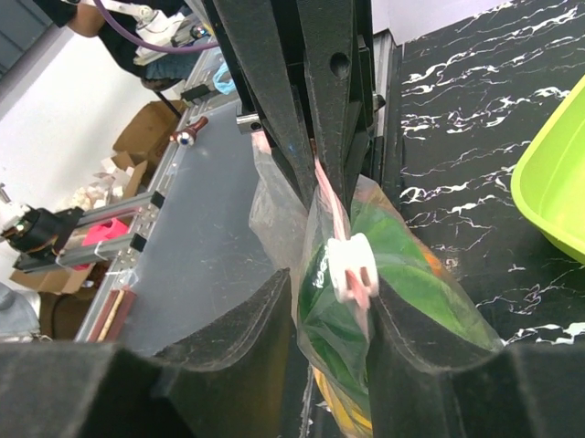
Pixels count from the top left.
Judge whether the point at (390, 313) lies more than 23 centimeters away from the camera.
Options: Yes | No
No
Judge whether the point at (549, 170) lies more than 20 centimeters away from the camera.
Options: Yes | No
Yes
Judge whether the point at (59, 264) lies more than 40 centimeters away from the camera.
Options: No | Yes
Yes
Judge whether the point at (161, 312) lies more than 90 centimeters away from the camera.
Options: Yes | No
No
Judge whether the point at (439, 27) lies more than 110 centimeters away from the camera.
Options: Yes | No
No
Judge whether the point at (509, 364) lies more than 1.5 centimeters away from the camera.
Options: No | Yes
Yes
